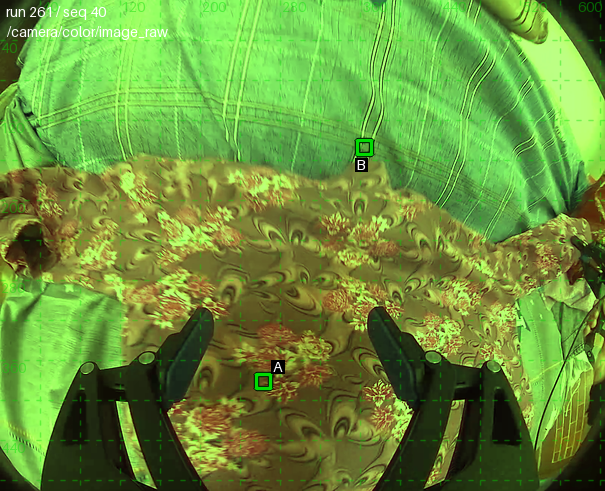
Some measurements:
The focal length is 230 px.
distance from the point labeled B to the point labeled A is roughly 269 mm
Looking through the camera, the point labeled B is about 259 mm away.
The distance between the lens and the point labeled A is 144 mm.
